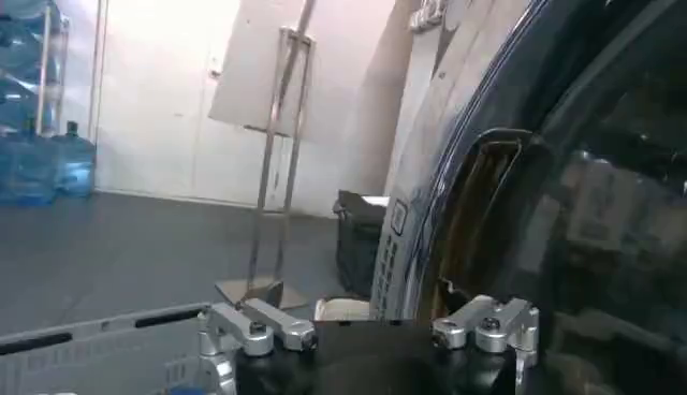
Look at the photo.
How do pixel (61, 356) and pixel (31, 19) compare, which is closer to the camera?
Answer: pixel (61, 356)
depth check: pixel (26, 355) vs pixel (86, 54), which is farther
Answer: pixel (86, 54)
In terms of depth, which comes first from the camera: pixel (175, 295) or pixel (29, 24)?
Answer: pixel (175, 295)
